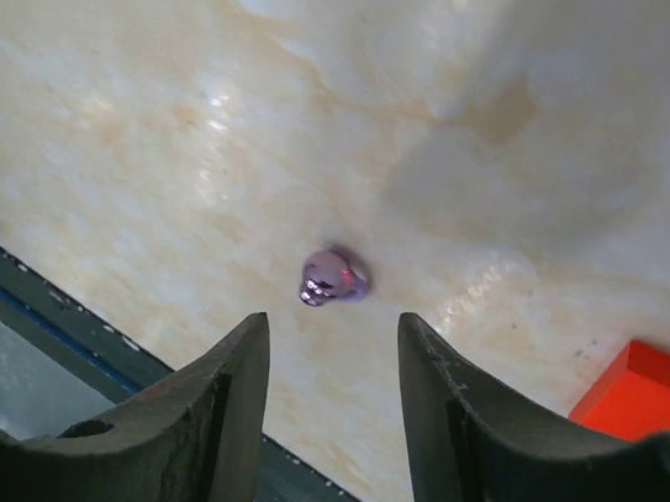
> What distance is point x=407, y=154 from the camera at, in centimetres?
approximately 15.7 centimetres
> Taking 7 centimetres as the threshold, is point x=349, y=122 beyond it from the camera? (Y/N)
Y
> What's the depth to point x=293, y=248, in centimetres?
approximately 21.2 centimetres
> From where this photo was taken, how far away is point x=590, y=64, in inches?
approximately 4.6 inches
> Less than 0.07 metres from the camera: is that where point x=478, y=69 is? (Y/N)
N
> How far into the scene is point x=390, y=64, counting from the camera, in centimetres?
approximately 14.1 centimetres
